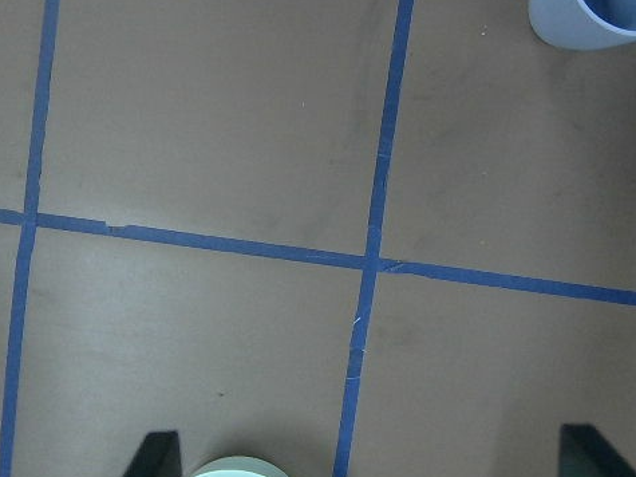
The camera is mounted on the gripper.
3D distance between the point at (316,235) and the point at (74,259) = 17.4 cm.
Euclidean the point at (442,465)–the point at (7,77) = 41.6 cm.
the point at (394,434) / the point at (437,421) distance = 3.2 cm.
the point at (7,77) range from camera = 43.3 cm.
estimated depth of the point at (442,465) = 45.9 cm.
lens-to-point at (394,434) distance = 45.7 cm.
